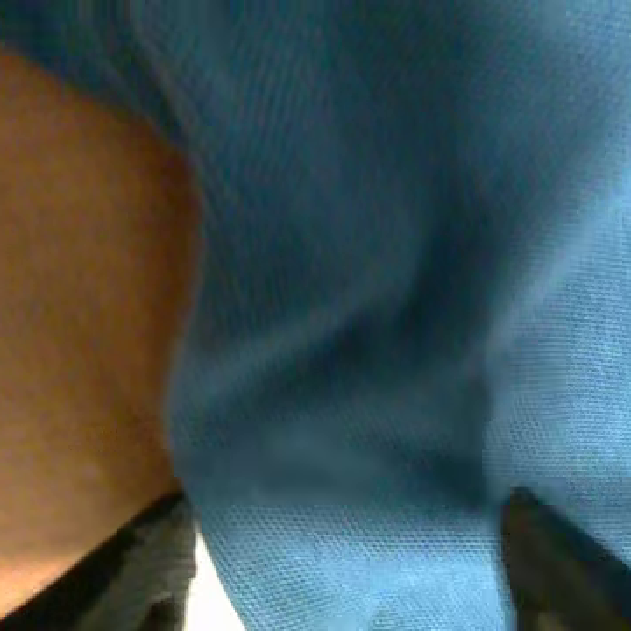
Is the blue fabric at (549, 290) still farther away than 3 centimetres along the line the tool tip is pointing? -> No.
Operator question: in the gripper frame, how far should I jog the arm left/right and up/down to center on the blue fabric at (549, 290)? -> The gripper should go 0.036 metres to the right and 0.033 metres up.
